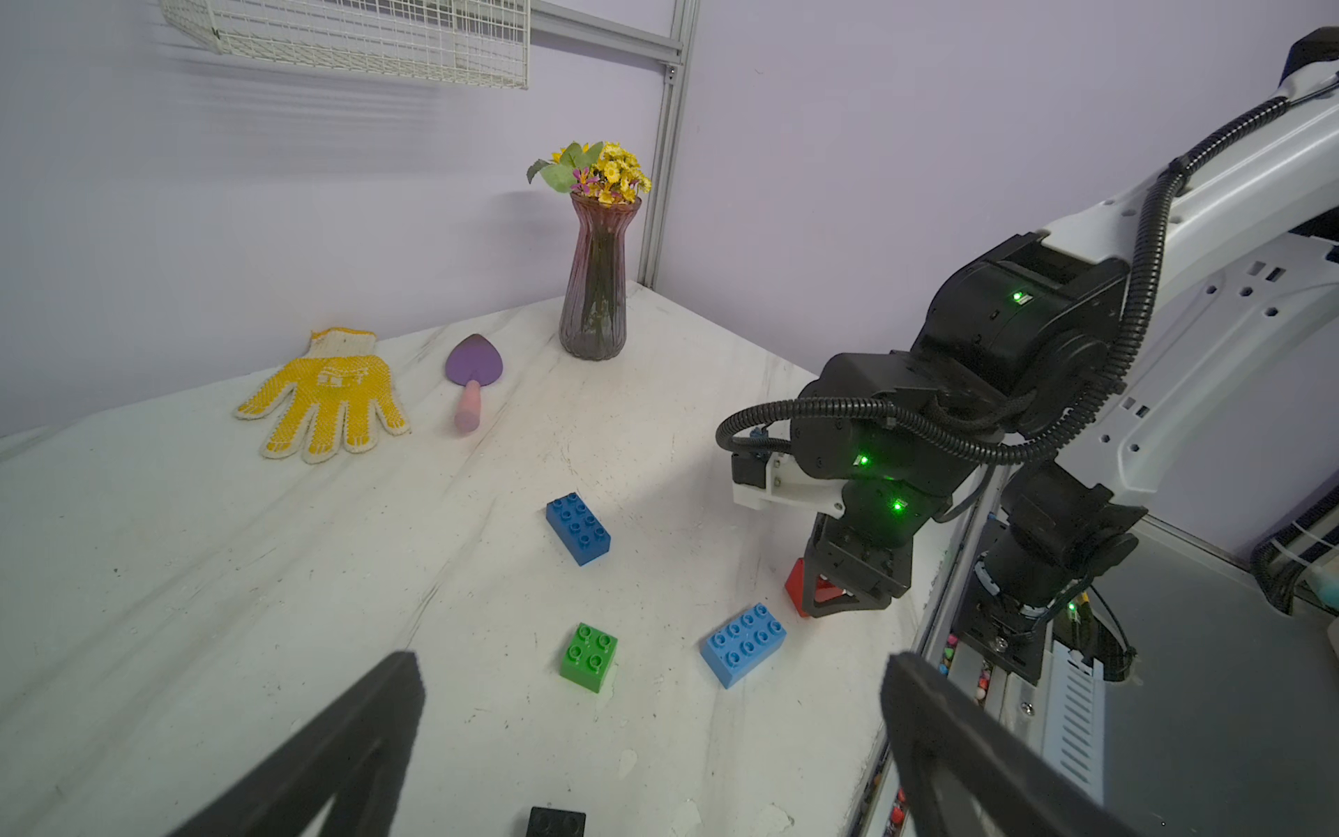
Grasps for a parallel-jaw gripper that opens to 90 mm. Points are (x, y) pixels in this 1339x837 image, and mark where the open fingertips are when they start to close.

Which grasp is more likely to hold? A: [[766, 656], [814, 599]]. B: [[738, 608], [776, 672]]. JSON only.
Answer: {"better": "B", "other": "finger_hits_object"}

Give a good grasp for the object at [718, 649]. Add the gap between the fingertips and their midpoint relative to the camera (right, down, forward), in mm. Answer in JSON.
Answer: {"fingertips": [[721, 620], [766, 679]], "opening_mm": 54, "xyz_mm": [67, 180, 382]}

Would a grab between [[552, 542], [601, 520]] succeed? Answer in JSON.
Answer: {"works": true}

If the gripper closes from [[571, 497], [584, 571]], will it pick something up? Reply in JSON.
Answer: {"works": true}

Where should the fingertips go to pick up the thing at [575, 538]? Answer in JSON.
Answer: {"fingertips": [[556, 558], [614, 529]]}

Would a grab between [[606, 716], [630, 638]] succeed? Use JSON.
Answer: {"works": false, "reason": "slips"}

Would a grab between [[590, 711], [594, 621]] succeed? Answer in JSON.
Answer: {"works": true}

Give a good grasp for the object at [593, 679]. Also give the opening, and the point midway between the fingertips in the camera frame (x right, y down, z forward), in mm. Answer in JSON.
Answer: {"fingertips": [[557, 647], [622, 675]], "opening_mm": 53, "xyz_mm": [-54, 175, 353]}

